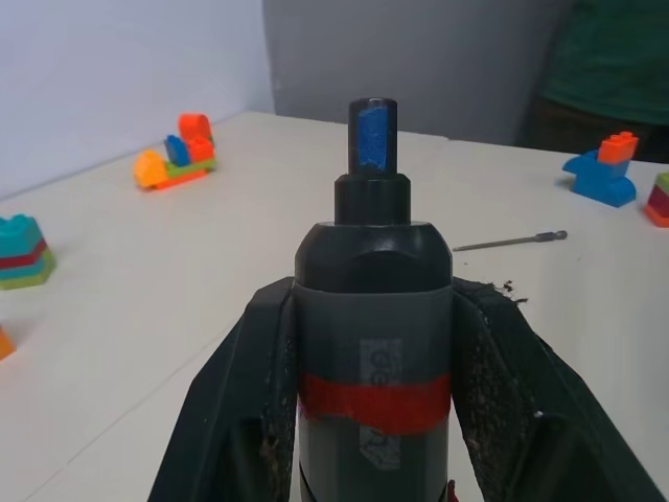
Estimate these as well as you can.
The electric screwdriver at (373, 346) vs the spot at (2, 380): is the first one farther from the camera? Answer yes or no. no
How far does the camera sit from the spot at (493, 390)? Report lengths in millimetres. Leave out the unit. 67
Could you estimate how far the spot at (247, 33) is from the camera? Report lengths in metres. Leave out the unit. 0.721
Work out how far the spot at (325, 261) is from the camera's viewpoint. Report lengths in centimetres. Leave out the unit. 7.8
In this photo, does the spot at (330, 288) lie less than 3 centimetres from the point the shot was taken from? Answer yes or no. no
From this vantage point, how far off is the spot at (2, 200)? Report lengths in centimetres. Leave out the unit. 47.5
